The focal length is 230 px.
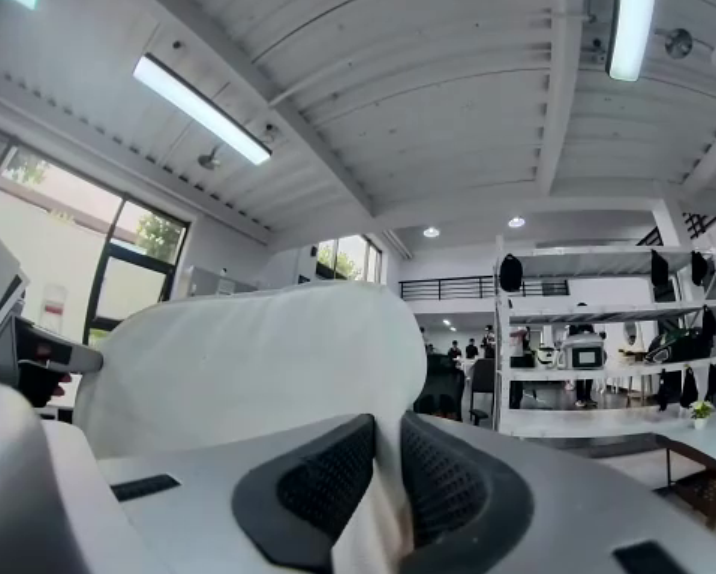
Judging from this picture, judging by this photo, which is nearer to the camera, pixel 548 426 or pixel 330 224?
pixel 548 426

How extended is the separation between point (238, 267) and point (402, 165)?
295.6 cm

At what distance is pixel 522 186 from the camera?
2122 mm

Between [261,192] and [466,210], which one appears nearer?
[466,210]

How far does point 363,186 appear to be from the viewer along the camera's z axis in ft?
8.99

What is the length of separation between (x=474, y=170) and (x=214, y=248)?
12.197ft

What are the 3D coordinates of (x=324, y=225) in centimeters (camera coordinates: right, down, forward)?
(-52.9, -94.9, 348.2)

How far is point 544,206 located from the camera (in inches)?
79.63

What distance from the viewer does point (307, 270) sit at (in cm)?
501.7

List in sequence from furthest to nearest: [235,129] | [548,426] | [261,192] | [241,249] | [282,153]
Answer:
[241,249] → [261,192] → [282,153] → [235,129] → [548,426]

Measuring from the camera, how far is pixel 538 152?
66.52 inches

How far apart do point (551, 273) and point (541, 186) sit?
3.446 feet

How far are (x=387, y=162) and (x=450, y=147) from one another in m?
0.69

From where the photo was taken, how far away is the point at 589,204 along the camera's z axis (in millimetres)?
1743

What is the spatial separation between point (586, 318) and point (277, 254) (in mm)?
4679

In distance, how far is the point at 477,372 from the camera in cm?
271.4

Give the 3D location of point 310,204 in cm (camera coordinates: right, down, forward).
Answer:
(-69.6, -119.2, 321.8)

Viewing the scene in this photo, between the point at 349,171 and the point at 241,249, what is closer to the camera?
the point at 349,171

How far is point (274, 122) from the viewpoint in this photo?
5.605ft

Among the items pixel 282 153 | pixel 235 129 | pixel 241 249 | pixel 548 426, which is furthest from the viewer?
pixel 241 249

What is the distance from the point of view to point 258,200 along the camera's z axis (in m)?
3.16

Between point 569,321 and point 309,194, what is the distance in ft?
11.11

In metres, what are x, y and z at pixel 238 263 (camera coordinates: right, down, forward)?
(-1.988, -0.403, 3.636)
